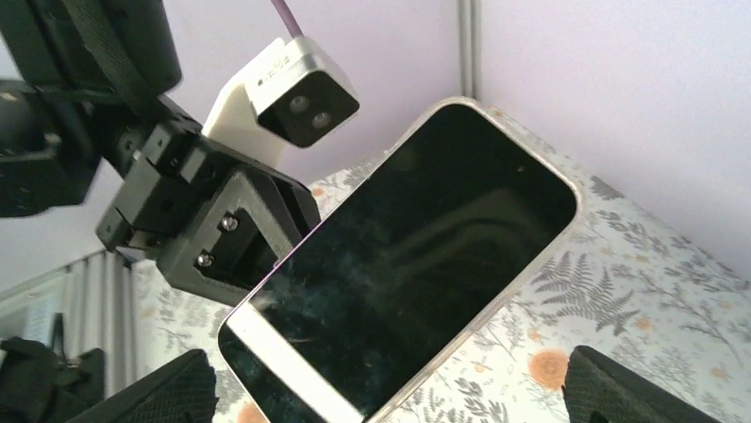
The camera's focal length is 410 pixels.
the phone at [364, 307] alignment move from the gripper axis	Left: 11 mm, down: 23 mm.
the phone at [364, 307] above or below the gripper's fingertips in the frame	Above.
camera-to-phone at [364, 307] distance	157 mm.
